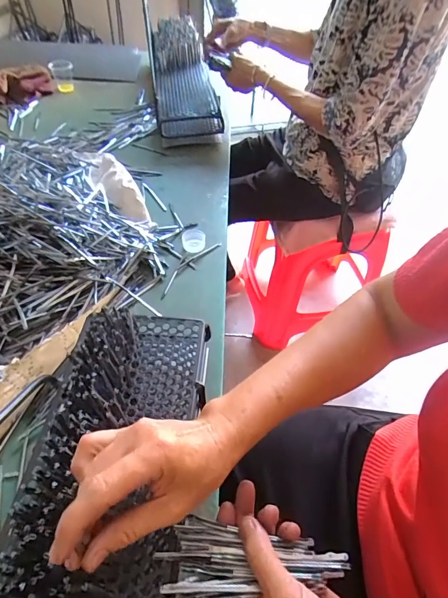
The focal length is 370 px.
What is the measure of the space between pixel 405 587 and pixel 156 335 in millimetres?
331

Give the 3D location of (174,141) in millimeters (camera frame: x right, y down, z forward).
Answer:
(-117, -375, 876)

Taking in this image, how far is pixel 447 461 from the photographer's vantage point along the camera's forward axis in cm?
26.9

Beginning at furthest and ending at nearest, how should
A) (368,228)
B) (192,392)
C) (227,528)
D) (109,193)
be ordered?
1. (368,228)
2. (109,193)
3. (192,392)
4. (227,528)

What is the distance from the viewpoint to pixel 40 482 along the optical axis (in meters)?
0.291

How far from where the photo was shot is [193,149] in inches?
34.65

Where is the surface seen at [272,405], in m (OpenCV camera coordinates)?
(0.040, 0.088, 0.304)

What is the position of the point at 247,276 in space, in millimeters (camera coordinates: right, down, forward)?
(87, -83, 1328)

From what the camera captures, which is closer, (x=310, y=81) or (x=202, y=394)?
(x=202, y=394)

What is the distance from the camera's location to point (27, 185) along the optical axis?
2.024 feet

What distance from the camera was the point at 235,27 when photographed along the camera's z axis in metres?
0.897

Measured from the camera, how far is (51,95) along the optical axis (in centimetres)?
109.0

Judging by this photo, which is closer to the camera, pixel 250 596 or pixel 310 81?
pixel 250 596

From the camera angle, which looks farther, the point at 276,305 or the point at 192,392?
the point at 276,305

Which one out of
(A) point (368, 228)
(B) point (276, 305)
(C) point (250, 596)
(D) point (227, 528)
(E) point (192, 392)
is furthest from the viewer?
(B) point (276, 305)

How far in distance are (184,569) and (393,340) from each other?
26.1 centimetres

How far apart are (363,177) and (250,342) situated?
0.629 m

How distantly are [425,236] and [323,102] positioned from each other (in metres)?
0.524

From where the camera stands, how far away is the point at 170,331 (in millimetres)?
427

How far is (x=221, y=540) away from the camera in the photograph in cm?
28.6

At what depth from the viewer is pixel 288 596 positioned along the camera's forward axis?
0.241 metres

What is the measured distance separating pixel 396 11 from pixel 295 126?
345mm

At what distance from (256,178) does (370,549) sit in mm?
783
